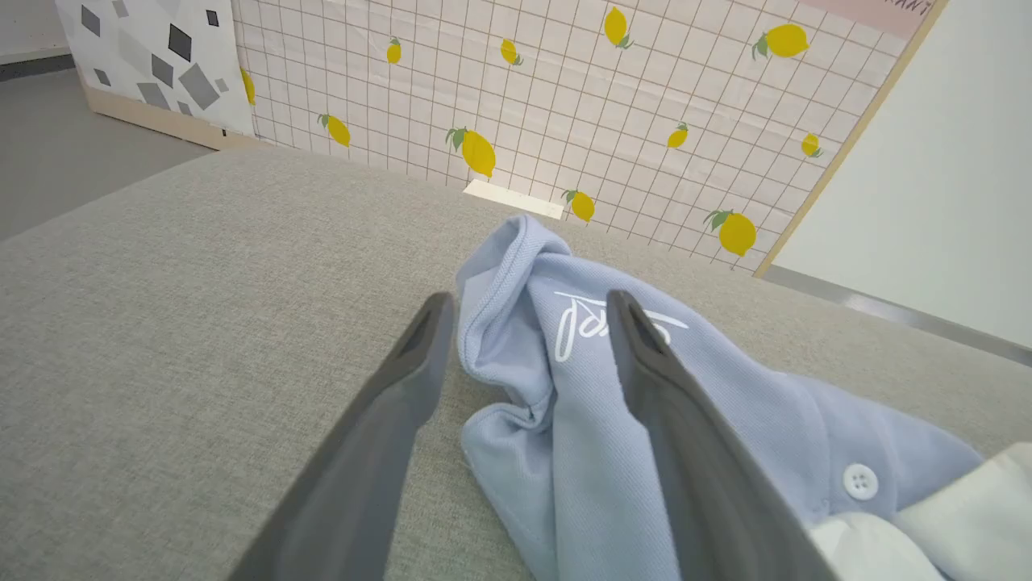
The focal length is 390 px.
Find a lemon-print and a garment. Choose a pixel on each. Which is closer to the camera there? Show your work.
Lemon-print: pixel (478, 152), depth ≈ 87.0 cm
Garment: pixel (557, 449), depth ≈ 14.5 cm
Depths: 14.5 < 87.0
Closer: garment
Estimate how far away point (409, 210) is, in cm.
33.0
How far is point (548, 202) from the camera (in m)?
0.895
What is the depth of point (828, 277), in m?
1.049
